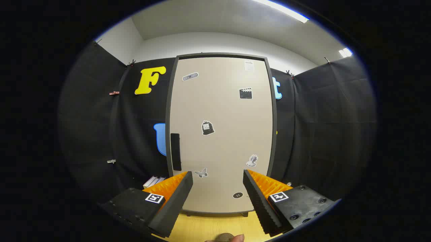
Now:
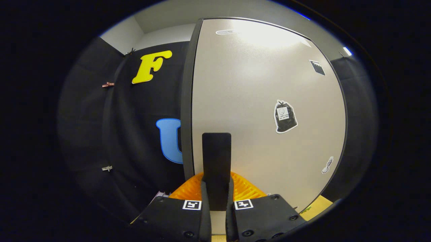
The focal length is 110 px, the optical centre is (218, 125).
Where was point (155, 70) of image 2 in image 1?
[152, 84]
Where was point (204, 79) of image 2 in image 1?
[174, 111]
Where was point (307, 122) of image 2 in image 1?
[225, 131]
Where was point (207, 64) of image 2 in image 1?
[176, 103]
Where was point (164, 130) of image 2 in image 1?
[160, 132]
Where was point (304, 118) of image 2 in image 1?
[223, 129]
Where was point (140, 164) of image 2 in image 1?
[139, 158]
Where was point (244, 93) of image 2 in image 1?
[190, 118]
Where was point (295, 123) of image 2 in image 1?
[213, 131]
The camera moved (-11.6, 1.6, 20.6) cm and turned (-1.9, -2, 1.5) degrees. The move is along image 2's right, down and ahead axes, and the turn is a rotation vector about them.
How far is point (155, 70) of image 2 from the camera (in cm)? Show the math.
In image 1: (152, 84)
Lens distortion: too large to triangulate
Depth by eye ~ 57.7 cm
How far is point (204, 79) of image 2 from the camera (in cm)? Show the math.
In image 1: (174, 111)
Lens distortion: too large to triangulate
Depth by eye ~ 14.7 cm
